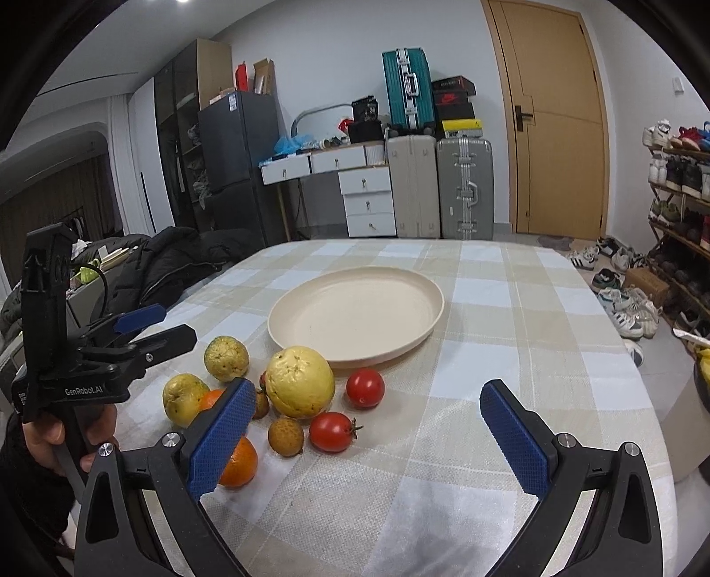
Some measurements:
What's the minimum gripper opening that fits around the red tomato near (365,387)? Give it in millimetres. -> 30 millimetres
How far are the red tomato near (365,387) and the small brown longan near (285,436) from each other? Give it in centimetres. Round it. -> Around 7 centimetres, point to point.
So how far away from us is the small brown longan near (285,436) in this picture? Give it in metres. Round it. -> 0.16 metres, roughly.
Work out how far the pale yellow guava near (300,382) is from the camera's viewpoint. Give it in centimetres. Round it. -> Approximately 17 centimetres.
